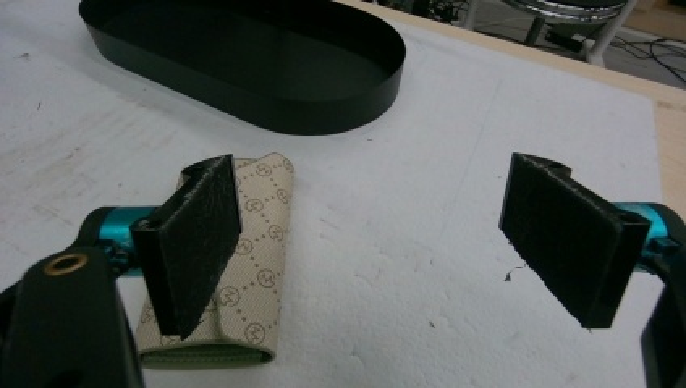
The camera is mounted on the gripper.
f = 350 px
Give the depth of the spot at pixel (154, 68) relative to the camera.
I'd say 26.8cm.
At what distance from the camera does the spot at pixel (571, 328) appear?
The depth is 17.1cm.
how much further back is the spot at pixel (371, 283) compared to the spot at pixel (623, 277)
Roughly 10.9cm farther from the camera.
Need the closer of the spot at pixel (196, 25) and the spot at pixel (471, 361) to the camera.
The spot at pixel (471, 361), it seems.
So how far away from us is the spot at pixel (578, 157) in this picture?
About 25.4cm.
